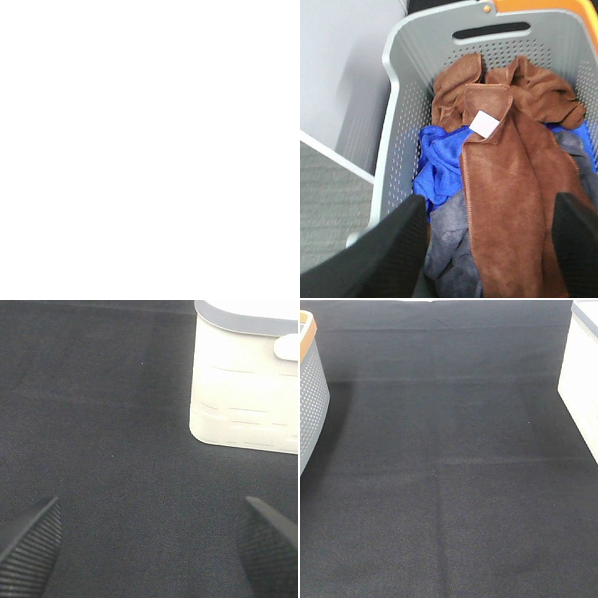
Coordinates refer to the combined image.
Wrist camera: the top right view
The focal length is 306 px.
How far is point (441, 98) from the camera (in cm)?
48.1
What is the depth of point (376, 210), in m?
0.328
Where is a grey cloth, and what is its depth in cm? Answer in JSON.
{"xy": [449, 241], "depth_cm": 37.5}
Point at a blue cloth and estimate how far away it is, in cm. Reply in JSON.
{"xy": [440, 165], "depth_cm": 42.1}
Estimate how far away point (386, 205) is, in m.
0.343
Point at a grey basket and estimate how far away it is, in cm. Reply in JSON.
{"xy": [403, 81], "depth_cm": 41.6}
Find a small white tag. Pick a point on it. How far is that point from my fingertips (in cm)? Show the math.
Where the fingertips would meet: pixel (488, 215), depth: about 12.1 cm
Small white tag: pixel (484, 122), depth: about 38.0 cm
Forward = object depth - fingertip depth = 38.0 - 12.1 = 25.9 cm
Right of the fingertips: about -0.4 cm
Down from the fingertips: about -4.7 cm
Straight-line distance = sqrt(forward^2 + right^2 + down^2) = sqrt(25.9^2 + (-0.4)^2 + (-4.7)^2) = 26.3 cm
